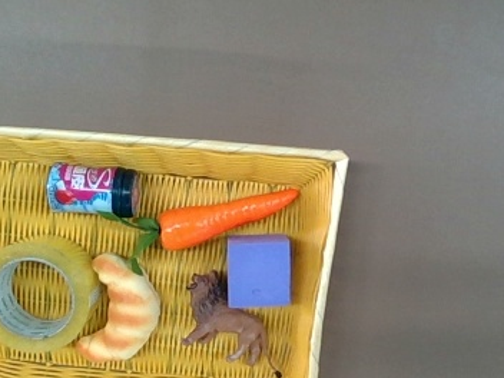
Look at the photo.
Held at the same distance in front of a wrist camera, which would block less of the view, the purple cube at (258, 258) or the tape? the purple cube
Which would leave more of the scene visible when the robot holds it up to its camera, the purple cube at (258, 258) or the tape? the purple cube
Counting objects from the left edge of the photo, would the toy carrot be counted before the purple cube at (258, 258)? yes
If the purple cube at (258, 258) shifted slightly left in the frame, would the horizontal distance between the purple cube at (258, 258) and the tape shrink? yes
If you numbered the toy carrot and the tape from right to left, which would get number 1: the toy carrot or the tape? the toy carrot
